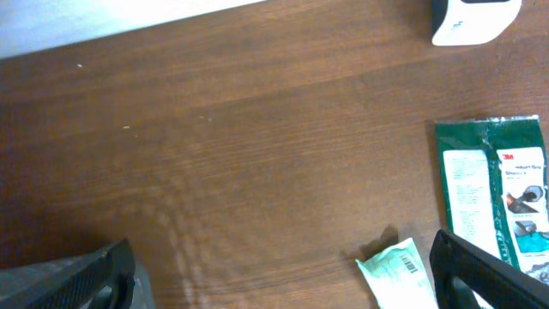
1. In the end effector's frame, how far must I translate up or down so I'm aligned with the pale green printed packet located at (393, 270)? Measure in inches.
Down 8.1 in.
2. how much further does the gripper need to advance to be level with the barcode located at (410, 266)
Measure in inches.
~7.0 in.
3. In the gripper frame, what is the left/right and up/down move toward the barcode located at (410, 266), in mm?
Right 168 mm and down 203 mm.
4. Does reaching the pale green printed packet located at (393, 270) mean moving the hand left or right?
Right.
